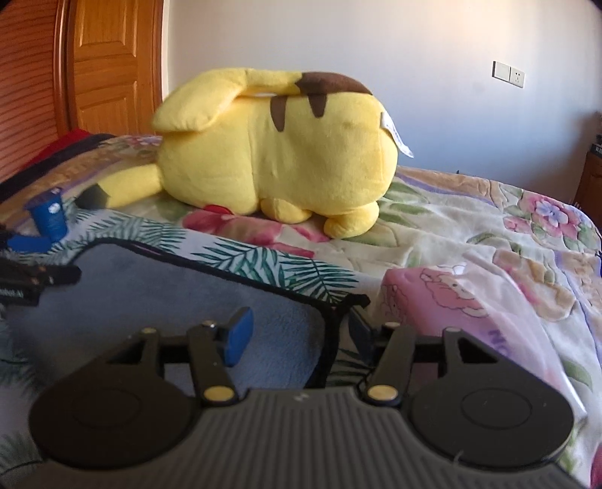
1. depth check: the spot at pixel (x=322, y=202) vs the spot at pixel (x=307, y=58), which is farther
The spot at pixel (x=307, y=58)
2. Who is nearer to the camera, the spot at pixel (x=291, y=11) or the spot at pixel (x=349, y=211)?
The spot at pixel (x=349, y=211)
3. Guess how far the spot at pixel (x=342, y=154) is from the lens. Answer in millimetres.
314 millimetres
4. If I drew a straight line from the spot at pixel (x=349, y=211) to the spot at pixel (x=342, y=154), how long would it be? Answer in millimetres.
77 millimetres
5. Would the spot at pixel (x=337, y=328) be more than 100 millimetres from the camera in this shot? Yes or no?
Yes
